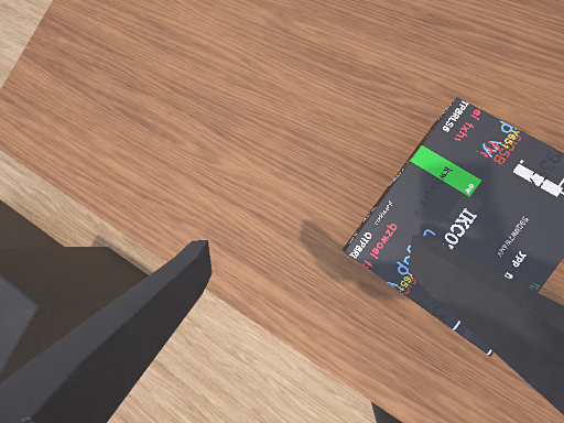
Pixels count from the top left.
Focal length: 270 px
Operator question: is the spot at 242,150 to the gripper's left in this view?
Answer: yes
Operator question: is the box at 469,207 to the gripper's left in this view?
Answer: no
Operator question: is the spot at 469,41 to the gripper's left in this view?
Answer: no
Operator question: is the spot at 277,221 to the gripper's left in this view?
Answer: yes
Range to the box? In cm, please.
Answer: 17.8
